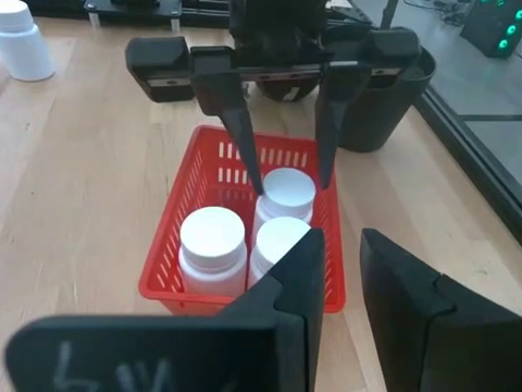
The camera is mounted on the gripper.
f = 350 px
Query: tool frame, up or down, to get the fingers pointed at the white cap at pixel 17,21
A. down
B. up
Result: B.
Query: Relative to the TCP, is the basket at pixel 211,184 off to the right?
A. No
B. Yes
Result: A.
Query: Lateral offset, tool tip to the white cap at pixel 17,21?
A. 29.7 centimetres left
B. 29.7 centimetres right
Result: A.
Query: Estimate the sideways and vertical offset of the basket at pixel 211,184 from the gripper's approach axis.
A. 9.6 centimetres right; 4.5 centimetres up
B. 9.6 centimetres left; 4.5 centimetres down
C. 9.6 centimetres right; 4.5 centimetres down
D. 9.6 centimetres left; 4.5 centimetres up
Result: B.
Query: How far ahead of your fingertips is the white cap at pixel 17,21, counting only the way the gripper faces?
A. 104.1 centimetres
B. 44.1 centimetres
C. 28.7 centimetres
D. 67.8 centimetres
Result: C.
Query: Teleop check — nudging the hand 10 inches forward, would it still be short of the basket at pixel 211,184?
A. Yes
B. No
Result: B.
